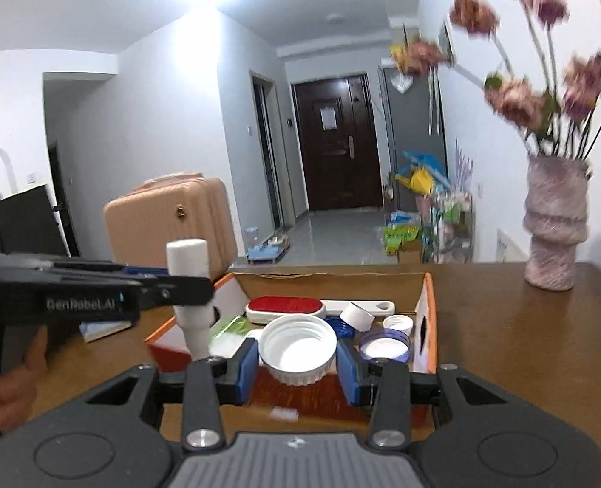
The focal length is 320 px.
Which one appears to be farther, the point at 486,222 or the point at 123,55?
the point at 123,55

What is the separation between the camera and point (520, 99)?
28.3 cm

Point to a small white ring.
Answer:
(357, 316)

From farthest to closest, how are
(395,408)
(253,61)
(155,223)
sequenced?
(253,61) → (155,223) → (395,408)

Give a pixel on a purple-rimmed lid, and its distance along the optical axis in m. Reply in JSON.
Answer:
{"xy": [384, 347], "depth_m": 0.384}

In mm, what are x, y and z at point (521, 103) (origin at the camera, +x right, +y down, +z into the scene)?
(263, -175, 283)

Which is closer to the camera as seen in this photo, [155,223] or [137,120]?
[155,223]

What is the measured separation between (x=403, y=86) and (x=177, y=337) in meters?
2.99

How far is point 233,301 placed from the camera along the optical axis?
51.5 centimetres

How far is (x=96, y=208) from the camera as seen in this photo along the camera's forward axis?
3489 mm

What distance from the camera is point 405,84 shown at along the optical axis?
2607 millimetres

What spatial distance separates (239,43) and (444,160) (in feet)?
8.31

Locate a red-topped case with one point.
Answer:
(284, 308)

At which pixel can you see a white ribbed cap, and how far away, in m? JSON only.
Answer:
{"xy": [297, 354], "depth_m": 0.143}

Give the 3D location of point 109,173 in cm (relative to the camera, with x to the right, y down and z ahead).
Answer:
(-230.6, -89.8, 326.8)

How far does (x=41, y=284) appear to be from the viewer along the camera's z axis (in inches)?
3.73

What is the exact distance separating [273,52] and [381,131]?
77.88 inches

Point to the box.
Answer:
(426, 326)

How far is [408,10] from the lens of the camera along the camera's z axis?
2618mm

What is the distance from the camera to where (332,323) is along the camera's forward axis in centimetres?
42.9

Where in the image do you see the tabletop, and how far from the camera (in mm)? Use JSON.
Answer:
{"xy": [509, 326], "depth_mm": 375}

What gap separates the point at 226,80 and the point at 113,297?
126.64 inches

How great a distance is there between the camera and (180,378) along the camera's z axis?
0.09 meters
